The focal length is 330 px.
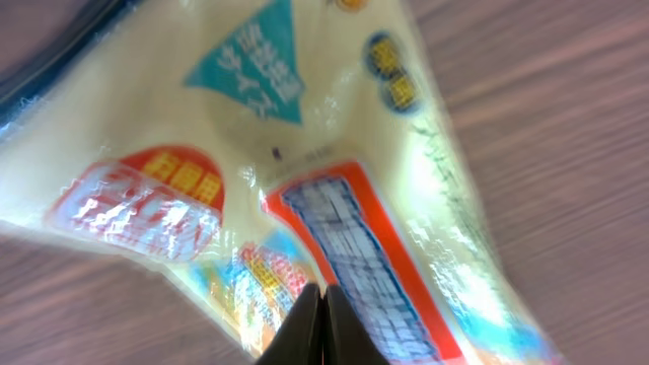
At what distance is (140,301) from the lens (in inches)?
5.32

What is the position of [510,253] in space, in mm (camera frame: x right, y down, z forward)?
(89, 34, 154)

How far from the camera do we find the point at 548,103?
0.405ft

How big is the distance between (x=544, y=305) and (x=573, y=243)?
0.04 meters

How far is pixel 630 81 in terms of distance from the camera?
0.12m

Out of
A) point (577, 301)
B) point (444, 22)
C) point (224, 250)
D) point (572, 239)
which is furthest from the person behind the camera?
point (577, 301)

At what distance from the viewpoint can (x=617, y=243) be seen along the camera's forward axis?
0.529 feet

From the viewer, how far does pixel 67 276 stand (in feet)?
0.41

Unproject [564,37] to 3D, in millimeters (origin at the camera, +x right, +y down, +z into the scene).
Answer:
(85, -50, 113)

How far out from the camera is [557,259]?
0.525 feet

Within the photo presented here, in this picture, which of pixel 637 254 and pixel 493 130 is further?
pixel 637 254

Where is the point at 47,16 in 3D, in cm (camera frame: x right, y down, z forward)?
(-7.6, -4.6, 9.1)

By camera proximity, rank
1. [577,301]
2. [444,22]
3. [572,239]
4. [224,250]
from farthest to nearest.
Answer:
1. [577,301]
2. [572,239]
3. [224,250]
4. [444,22]

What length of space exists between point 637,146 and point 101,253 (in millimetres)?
221

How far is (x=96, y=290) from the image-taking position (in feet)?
0.43

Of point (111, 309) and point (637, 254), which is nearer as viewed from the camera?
point (111, 309)

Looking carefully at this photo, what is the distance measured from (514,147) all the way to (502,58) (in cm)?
3.6

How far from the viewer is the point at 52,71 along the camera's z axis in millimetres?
98

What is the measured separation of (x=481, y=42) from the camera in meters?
0.11

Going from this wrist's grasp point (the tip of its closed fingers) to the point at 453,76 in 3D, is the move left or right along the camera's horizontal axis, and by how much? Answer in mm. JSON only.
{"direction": "right", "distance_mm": 46}

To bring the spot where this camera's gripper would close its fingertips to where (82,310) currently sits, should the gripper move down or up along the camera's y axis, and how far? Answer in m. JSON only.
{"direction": "down", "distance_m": 0.018}

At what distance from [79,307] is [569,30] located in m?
0.21

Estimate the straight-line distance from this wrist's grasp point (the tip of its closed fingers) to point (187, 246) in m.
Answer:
0.06

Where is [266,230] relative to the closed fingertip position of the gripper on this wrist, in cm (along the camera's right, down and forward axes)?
(-2.1, -1.6, 3.1)

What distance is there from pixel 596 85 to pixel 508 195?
51 mm

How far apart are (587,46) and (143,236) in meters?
0.17
